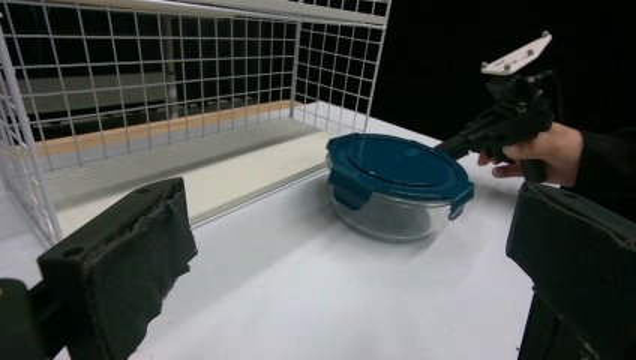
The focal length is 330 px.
Looking through the camera, point (353,269) is about 11.3 inches away.
By my estimate, point (468,282) is 11.4 inches from the camera.
The depth of point (36,230) is 10.9 inches.
The z-distance from the camera to point (282,339) is 8.6 inches.
Seen from the camera, of point (419,150) and point (414,308) the further one is point (419,150).
The z-distance from the camera to point (54,104) is 15.8 inches.
